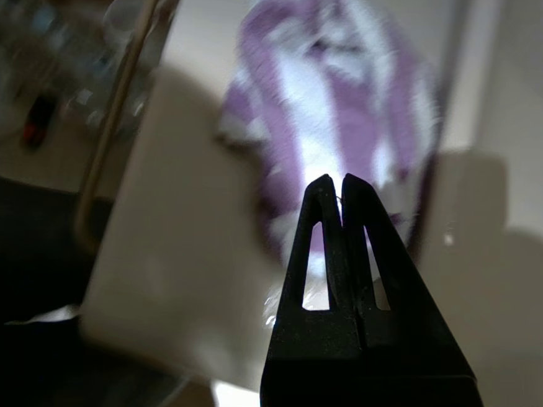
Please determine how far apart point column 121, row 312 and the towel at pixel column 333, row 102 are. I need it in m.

0.209 m

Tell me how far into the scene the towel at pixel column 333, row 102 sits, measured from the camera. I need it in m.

0.214 m

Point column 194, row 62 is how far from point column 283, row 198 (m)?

0.147 m

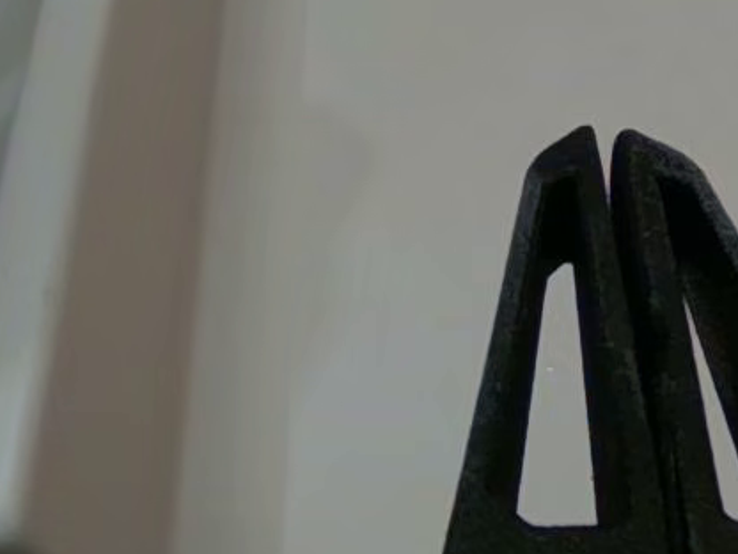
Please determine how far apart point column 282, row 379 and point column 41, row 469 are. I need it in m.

0.073 m

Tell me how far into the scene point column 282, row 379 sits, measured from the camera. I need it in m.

0.257 m

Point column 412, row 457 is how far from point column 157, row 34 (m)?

0.113 m

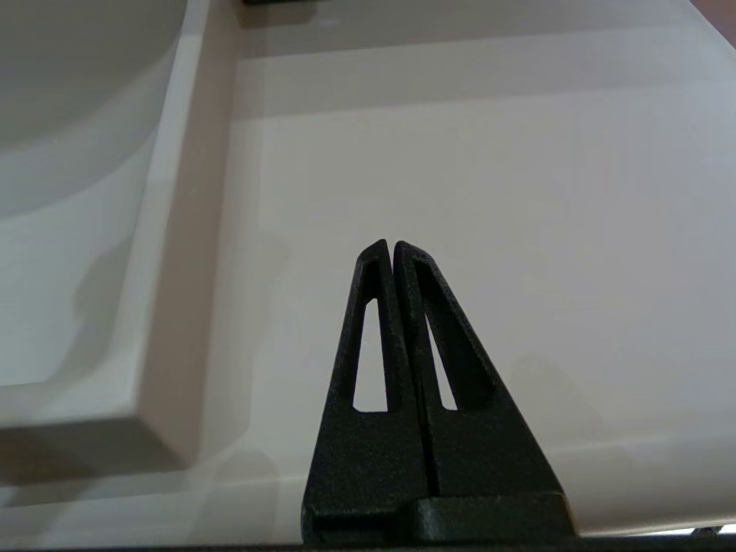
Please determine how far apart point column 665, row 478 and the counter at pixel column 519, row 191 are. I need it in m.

0.170 m

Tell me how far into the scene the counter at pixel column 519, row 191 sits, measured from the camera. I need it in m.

0.302 m

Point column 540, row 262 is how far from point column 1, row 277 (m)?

0.343 m

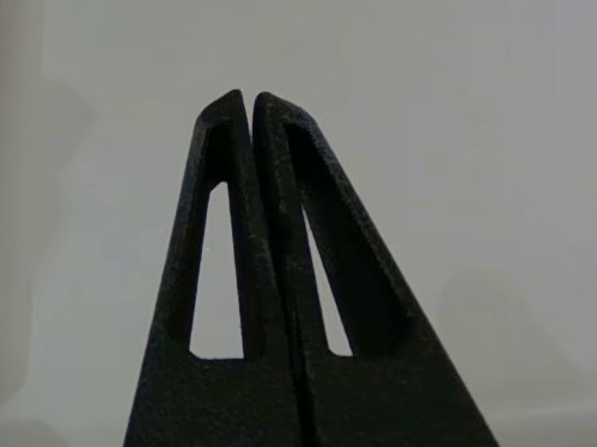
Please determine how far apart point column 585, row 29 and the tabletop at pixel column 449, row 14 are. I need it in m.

0.051 m

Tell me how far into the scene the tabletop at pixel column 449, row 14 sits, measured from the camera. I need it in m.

0.305 m

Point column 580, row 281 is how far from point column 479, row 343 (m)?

0.040 m

